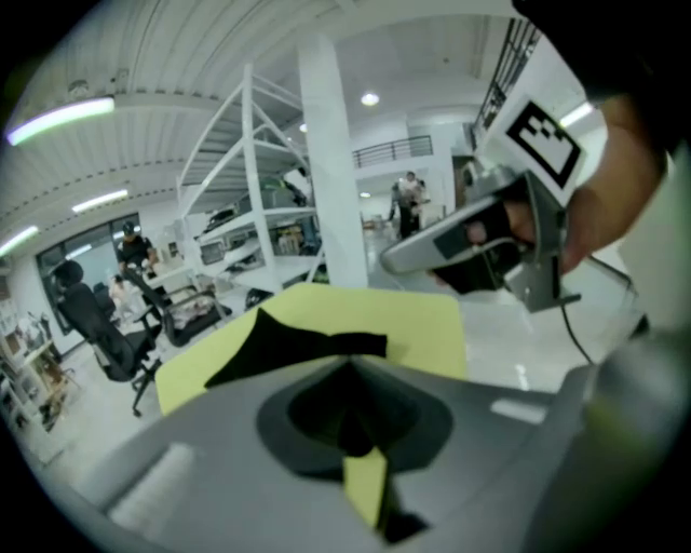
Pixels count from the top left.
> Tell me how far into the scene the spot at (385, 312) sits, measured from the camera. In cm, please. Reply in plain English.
The spot at (385, 312) sits 42.5 cm from the camera.
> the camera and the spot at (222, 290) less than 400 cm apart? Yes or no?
Yes.
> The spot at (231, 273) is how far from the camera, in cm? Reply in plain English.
From the viewpoint of this photo, the spot at (231, 273) is 114.1 cm away.
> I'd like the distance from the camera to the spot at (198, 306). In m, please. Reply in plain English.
The distance from the camera to the spot at (198, 306) is 0.970 m.
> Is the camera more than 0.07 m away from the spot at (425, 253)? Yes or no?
Yes.
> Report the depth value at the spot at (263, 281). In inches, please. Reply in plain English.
The spot at (263, 281) lies at roughly 40.2 in from the camera.
